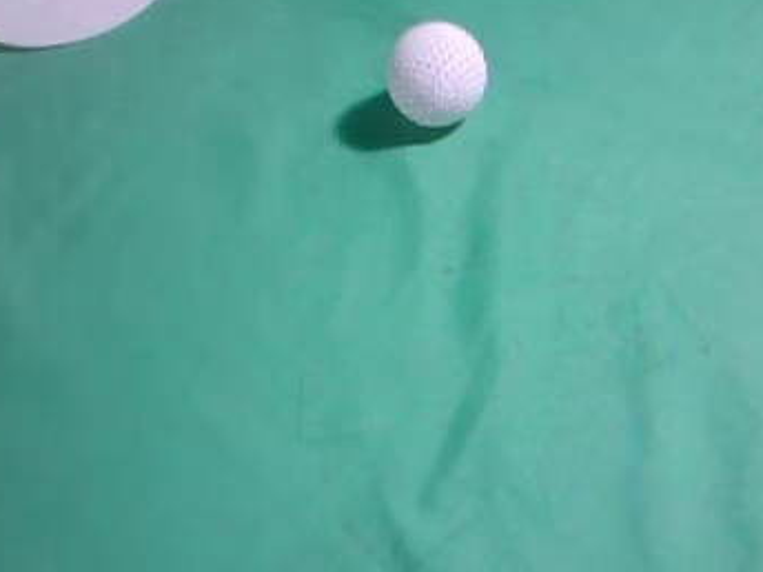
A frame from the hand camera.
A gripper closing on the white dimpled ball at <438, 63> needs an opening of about 38 mm.
